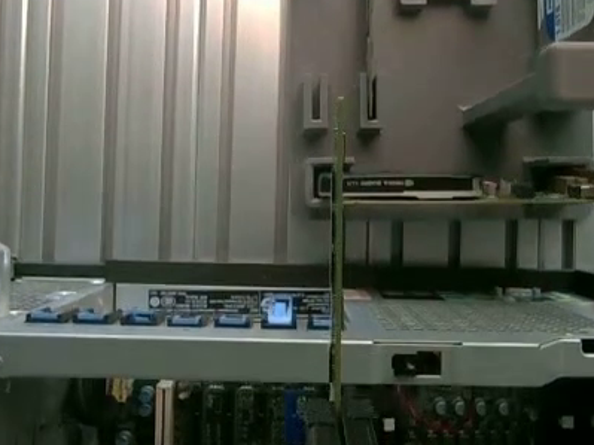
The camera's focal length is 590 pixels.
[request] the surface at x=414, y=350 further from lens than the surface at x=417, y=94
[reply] No.
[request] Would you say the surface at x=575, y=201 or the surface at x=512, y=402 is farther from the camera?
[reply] surface at x=512, y=402
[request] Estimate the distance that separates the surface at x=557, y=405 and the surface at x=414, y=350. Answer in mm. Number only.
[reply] 204
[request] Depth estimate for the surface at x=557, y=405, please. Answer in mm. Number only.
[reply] 383
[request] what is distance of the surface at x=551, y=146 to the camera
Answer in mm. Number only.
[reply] 395
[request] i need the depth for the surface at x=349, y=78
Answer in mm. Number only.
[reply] 392
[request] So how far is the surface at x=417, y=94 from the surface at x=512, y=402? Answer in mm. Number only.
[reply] 214
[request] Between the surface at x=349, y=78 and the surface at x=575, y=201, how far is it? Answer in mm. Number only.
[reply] 164
